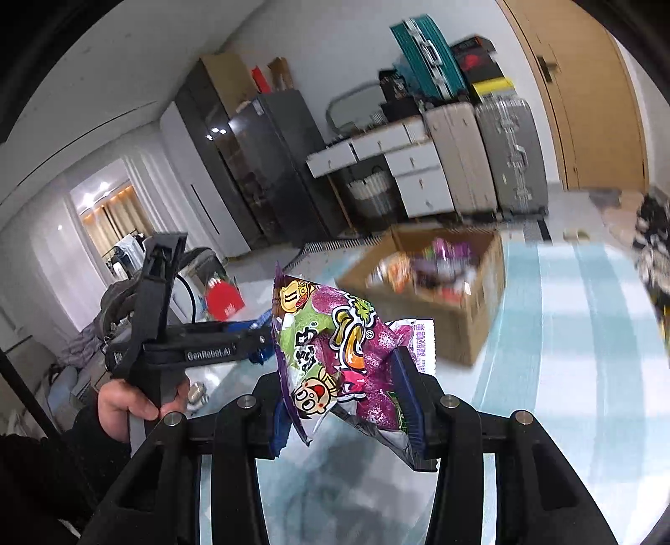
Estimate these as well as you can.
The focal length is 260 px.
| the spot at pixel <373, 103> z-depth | 1.8 m |
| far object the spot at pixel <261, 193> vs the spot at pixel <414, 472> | the spot at pixel <261, 193> |
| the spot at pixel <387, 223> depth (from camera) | 2.1 m |
